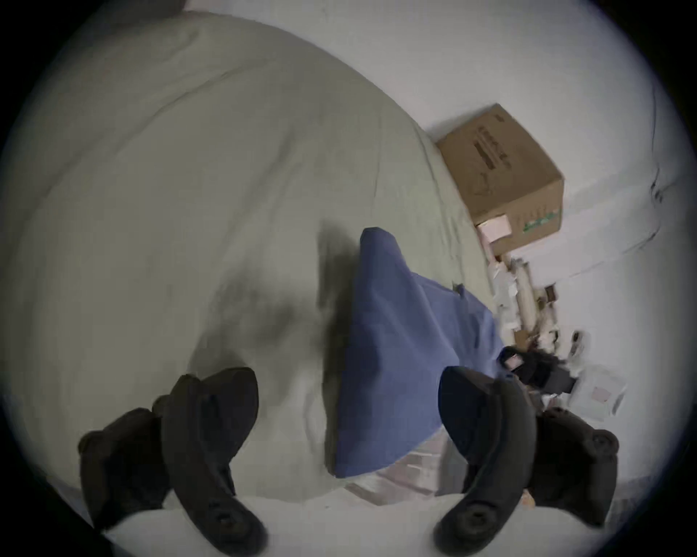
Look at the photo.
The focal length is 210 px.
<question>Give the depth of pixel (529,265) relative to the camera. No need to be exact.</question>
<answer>I'd estimate 54 inches.</answer>
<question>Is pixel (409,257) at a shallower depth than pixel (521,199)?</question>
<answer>yes</answer>
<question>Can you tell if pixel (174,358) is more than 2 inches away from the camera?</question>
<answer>yes</answer>
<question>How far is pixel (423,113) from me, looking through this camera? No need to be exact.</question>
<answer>Around 32 inches.</answer>
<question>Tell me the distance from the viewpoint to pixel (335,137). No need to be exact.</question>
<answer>Close to 9 inches.</answer>
